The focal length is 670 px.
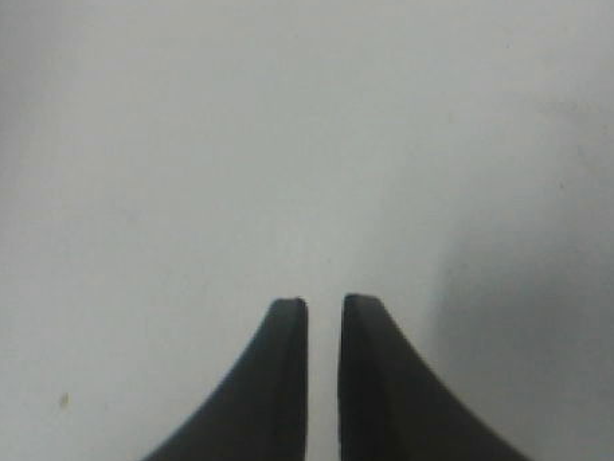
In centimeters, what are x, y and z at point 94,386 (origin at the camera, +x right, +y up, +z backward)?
(-7.0, -5.1, -22.9)

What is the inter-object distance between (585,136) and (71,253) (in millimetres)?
171

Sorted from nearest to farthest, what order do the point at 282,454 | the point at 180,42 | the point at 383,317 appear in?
the point at 282,454 → the point at 383,317 → the point at 180,42

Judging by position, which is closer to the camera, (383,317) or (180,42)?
(383,317)

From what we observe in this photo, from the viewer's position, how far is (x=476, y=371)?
199 mm

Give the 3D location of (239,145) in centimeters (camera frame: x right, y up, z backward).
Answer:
(-2.3, 2.8, -22.3)

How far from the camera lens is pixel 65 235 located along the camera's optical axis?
0.24m

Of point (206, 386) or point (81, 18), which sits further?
point (81, 18)

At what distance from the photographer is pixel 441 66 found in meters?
0.21

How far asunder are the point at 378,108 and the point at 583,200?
6.8 cm

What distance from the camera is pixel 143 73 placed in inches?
9.25

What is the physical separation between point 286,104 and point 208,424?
0.15m

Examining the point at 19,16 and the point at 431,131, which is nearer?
the point at 431,131

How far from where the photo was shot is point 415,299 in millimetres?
205

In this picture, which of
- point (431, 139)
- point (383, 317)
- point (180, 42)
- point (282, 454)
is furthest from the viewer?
point (180, 42)

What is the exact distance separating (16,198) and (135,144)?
0.05 meters

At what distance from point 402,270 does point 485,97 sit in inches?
2.35

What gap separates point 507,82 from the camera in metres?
0.20

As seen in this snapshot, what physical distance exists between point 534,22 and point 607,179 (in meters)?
0.05

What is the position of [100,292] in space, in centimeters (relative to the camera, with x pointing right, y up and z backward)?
(-7.0, -2.1, -23.1)

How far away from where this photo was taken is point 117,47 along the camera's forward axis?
23.9 cm

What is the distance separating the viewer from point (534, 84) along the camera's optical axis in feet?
0.66

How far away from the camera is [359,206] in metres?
0.21
